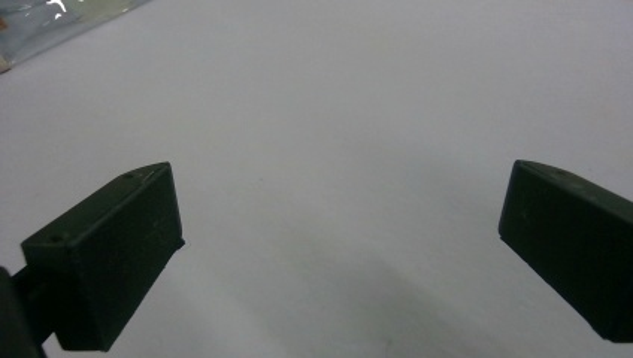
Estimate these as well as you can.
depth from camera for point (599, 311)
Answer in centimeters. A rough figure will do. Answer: 7
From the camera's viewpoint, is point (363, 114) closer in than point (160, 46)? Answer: Yes
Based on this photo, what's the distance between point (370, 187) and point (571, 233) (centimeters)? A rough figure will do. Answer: 10
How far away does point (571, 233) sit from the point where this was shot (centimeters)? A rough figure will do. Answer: 7
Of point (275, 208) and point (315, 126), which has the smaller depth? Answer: point (275, 208)
